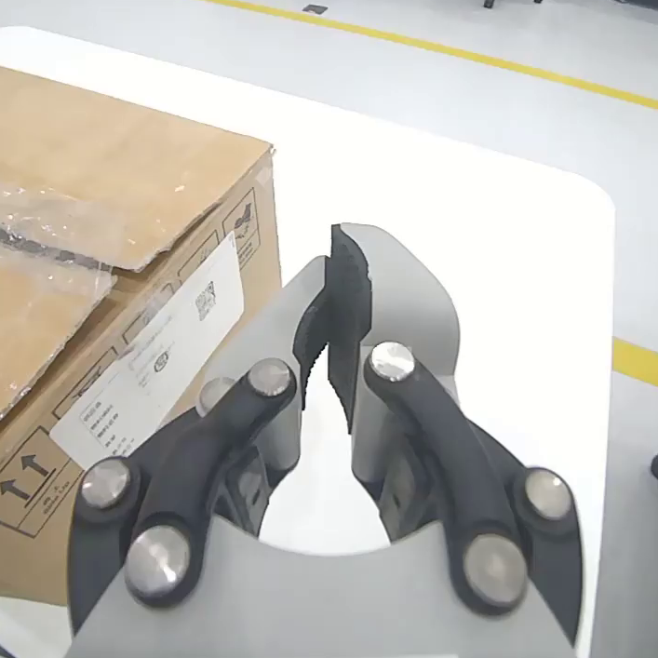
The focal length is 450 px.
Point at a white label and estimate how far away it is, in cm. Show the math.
Pixel: (159, 352)
Opposite edges: (74, 461), (240, 279)
Apparent span = √((240 - 74)² + (461 - 279)²) = 246 px
Real span ≈ 12.6 cm
Depth = focal length × real span / apparent span = 450 × 12.6 / 246 = 23.0 cm
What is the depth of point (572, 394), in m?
0.345
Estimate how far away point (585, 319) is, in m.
0.391
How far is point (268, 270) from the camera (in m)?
0.312
